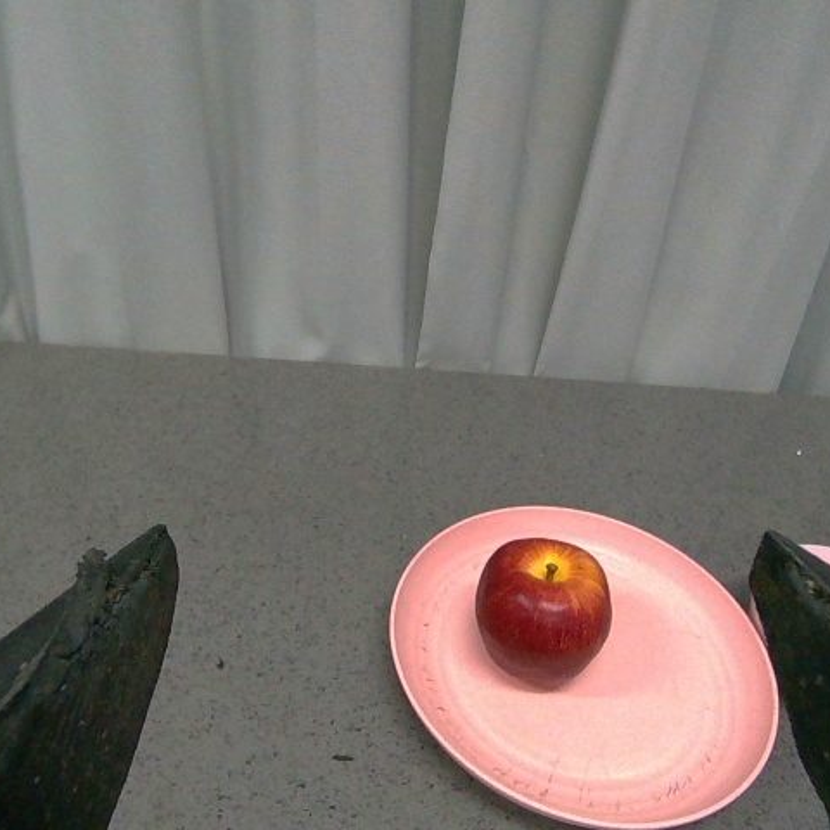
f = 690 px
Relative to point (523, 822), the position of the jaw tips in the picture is higher.
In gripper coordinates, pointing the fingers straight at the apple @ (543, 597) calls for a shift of 7cm right and 20cm down.
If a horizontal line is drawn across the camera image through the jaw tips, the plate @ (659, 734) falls below it.
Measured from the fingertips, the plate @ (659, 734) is 35cm away.
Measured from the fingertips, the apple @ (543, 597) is 29cm away.
